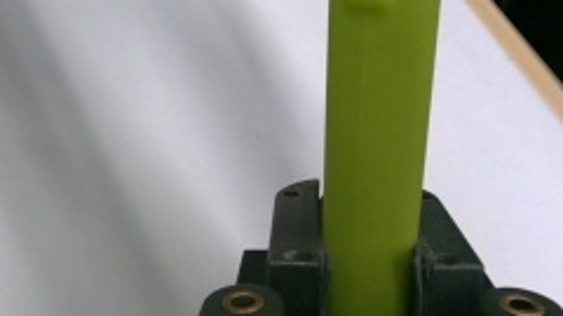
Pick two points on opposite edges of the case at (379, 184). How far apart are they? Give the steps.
Physical size ≈ 1.4 cm
Opposite edges: (325, 183), (421, 186)
Size in pixels = √((421 − 325)² + (186 − 183)²) = 96 px
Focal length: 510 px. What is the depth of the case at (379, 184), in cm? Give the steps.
Distance from the camera = focal length × physical size / size in pixels = 510 × 1.4 / 96 = 7.4 cm
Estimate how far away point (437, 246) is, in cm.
7.9
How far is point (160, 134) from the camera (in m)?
0.19
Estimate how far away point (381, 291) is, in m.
0.08
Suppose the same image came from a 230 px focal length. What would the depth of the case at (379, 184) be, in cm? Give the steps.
Distance from the camera = focal length × physical size / size in pixels = 230 × 1.4 / 96 = 3.4 cm
